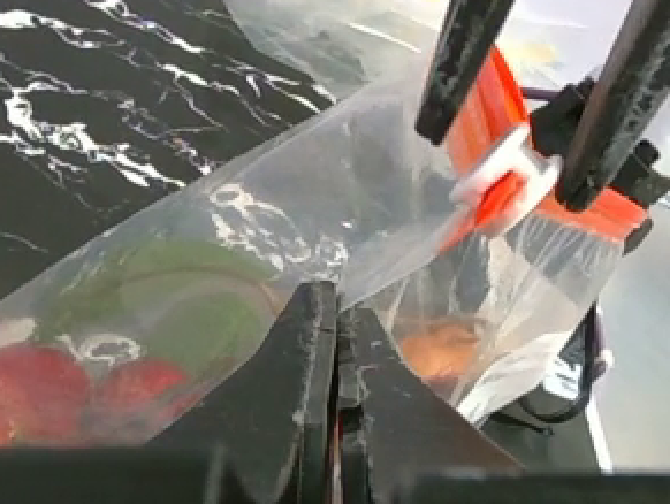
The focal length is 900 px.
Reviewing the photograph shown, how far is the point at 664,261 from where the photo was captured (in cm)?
75.9

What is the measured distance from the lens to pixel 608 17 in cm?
79.0

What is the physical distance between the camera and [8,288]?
391 millimetres

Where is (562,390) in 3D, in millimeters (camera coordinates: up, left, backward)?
(-84, -139, -549)

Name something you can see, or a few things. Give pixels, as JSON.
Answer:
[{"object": "food", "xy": [5, 394]}]

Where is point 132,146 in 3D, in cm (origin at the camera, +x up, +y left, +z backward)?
(5.9, 11.2, -49.6)

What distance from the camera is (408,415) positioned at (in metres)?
0.09

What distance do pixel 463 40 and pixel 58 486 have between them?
94 mm

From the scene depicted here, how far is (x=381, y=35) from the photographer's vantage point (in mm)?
592

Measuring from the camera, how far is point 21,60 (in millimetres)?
495

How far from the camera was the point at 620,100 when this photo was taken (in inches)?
4.83

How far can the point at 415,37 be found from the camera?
597 mm

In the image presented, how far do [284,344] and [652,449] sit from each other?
51.0 cm
